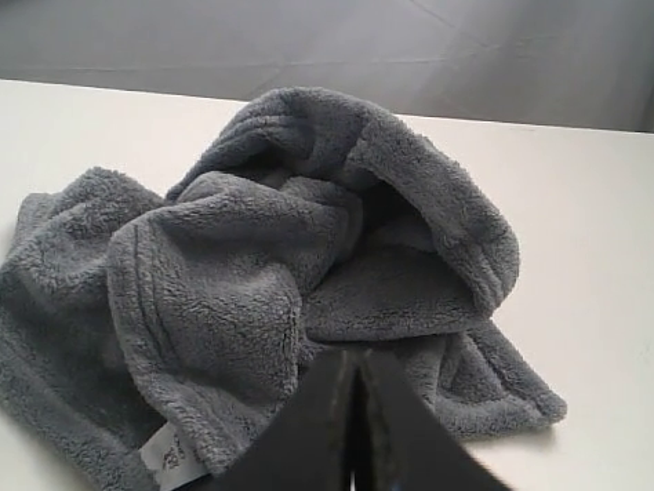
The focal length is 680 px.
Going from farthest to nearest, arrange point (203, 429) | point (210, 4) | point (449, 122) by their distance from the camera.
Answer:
point (210, 4)
point (449, 122)
point (203, 429)

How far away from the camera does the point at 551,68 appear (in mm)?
1107

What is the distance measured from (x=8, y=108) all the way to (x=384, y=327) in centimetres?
46.6

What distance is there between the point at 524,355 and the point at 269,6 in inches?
32.80

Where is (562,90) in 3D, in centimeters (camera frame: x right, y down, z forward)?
(39.2, -25.8, 112.6)

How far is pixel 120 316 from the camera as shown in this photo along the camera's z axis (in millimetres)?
313

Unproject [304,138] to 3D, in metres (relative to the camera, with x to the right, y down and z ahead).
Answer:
(-0.013, -0.059, 0.378)

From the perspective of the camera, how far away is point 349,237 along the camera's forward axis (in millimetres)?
369

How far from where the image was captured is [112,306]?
31.5 centimetres

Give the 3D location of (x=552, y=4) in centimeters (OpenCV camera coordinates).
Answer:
(35.0, -37.4, 105.2)

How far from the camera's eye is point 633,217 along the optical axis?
21.20 inches

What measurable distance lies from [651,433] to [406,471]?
12.88 inches

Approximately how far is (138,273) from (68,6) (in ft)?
3.044

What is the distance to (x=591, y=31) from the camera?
107.3 cm

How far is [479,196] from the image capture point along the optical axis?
33.8 centimetres

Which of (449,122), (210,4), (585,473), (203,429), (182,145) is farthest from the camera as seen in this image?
(210,4)

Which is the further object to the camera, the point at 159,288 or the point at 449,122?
the point at 449,122

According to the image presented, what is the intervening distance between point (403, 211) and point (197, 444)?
17.0cm

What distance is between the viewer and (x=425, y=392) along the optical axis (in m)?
0.330

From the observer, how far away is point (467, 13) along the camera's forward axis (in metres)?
1.062

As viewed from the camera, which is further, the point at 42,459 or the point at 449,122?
the point at 449,122

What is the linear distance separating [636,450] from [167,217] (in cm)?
26.0

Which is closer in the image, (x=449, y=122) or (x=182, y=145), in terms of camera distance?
(x=182, y=145)
